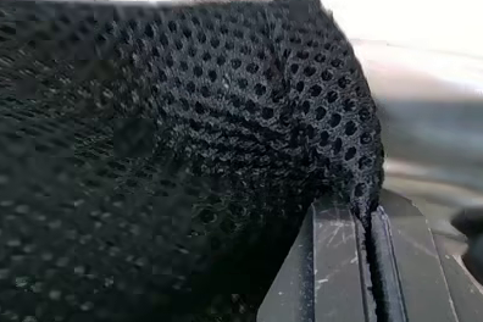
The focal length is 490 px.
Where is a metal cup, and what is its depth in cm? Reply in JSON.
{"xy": [481, 131], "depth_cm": 11.0}
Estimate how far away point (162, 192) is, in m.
0.09
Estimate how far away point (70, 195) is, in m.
0.08
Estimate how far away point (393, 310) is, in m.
0.07
